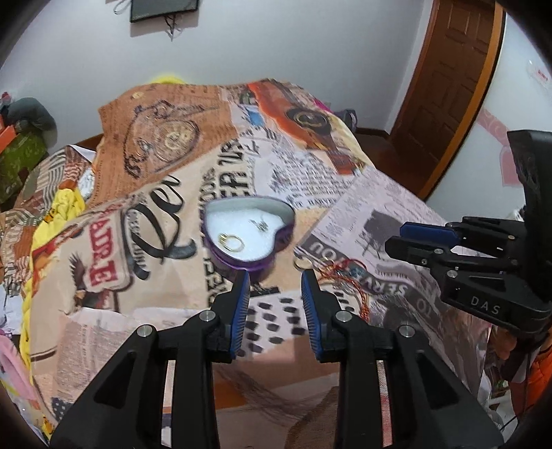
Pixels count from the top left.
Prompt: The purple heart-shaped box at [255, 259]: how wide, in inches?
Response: 3.6 inches

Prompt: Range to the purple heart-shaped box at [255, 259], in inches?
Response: 6.9 inches

